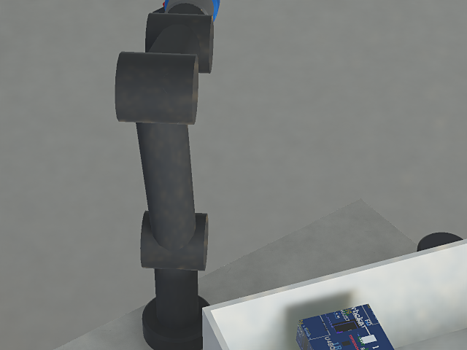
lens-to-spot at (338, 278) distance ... 148 cm
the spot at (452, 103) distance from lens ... 358 cm
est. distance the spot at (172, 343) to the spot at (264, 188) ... 171 cm
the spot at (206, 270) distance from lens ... 302 cm
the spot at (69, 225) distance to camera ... 315 cm
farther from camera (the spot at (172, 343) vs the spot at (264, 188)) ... the spot at (264, 188)
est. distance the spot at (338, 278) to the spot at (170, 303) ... 23 cm
